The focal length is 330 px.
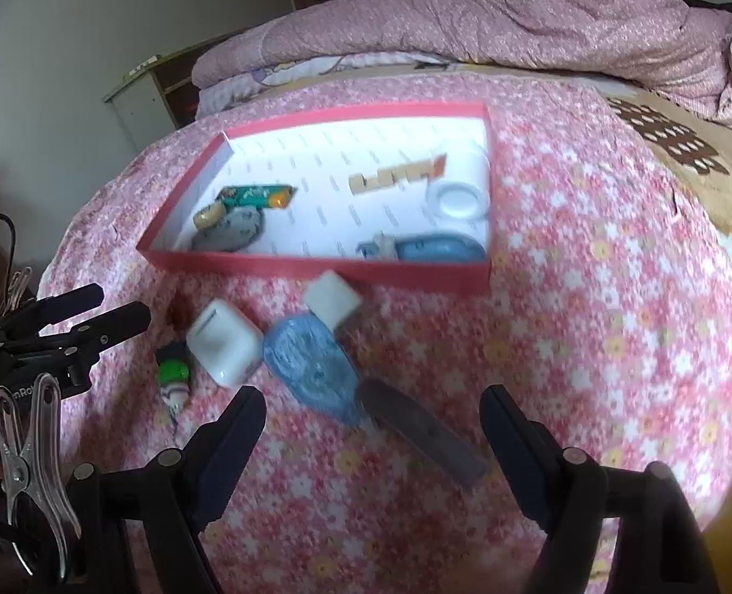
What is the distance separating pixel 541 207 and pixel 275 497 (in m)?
0.243

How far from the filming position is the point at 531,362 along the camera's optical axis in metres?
0.154

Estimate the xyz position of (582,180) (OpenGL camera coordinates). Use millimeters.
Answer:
(156, 85, -191)

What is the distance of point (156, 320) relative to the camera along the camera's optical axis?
23.2cm

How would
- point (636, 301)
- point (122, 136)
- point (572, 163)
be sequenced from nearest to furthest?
point (636, 301) < point (572, 163) < point (122, 136)

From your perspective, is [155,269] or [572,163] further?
[155,269]

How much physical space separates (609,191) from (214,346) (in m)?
0.282

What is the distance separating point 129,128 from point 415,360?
5.845 ft

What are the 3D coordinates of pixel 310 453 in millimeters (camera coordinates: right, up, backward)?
(-30, -82, -159)

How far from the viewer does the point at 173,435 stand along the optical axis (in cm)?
17.9

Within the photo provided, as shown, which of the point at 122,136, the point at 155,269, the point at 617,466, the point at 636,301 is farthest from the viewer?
the point at 122,136

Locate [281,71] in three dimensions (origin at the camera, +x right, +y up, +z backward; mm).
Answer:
(-220, 579, -687)

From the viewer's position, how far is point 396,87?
1.421 feet

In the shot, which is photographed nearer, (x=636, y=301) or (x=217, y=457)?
(x=217, y=457)

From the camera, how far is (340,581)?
11.9 cm

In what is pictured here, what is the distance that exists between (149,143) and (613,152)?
1757 mm

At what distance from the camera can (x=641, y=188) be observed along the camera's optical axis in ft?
0.623

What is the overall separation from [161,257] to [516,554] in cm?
30.7

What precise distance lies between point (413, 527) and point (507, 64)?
74.6 cm

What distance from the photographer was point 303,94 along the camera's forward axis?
47.9 cm

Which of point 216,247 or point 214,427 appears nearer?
point 214,427

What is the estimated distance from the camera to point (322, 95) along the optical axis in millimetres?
452

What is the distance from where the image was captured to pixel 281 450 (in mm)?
163
